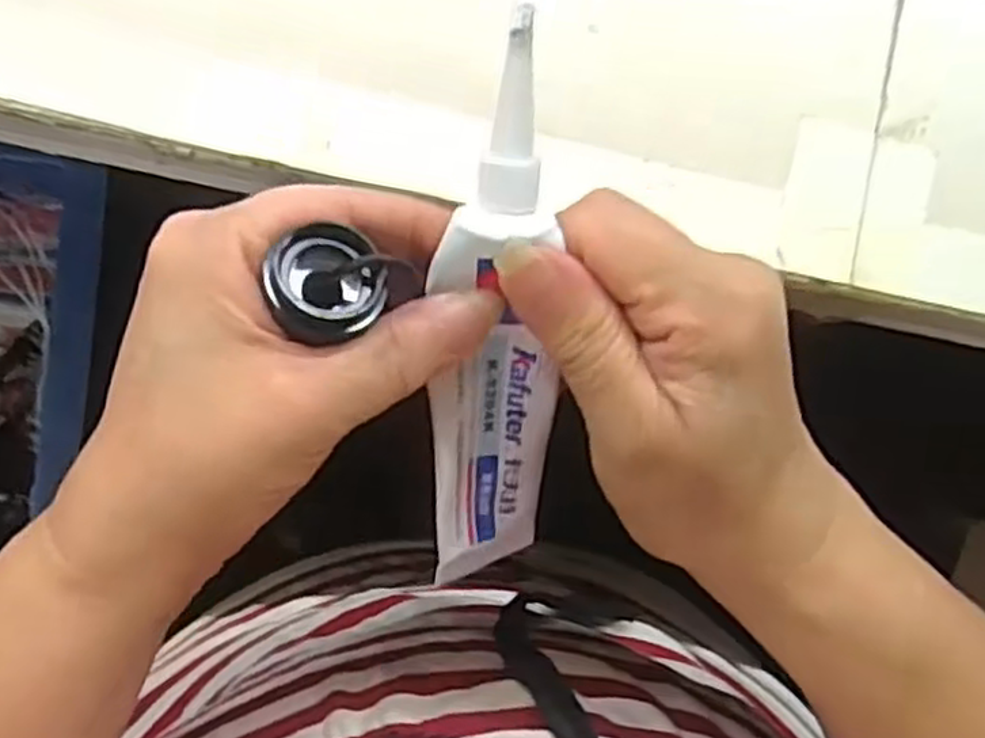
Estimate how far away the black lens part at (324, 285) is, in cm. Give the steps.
Opposite edges: (259, 284), (389, 284)
True span ≈ 3.1 cm
Span in pixels = 389 − 259 = 130 px
Focal length ≈ 920 px
Distance = focal length × true span / span in pixels = 920 × 3.1 / 130 = 21.9 cm
